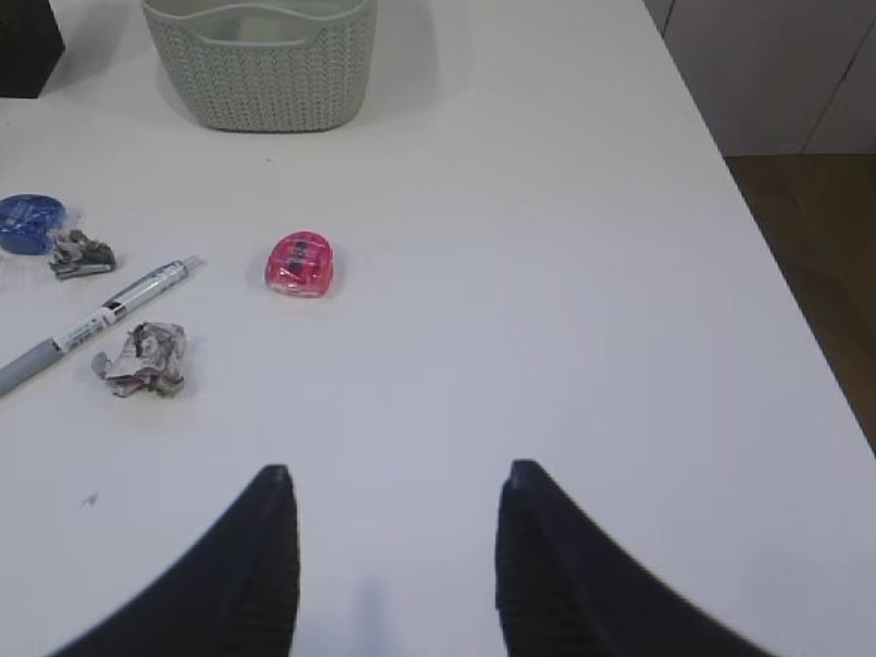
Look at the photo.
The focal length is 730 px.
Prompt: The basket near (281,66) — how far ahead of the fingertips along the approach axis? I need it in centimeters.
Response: roughly 40.4 centimeters

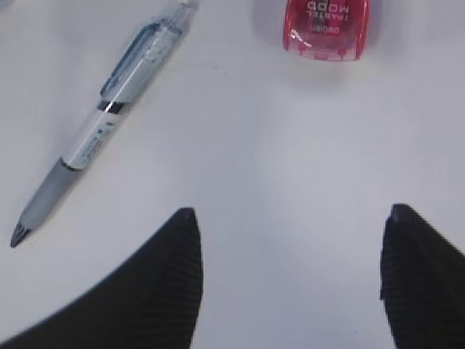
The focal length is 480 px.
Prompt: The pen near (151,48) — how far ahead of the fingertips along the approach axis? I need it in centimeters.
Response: roughly 11.7 centimeters

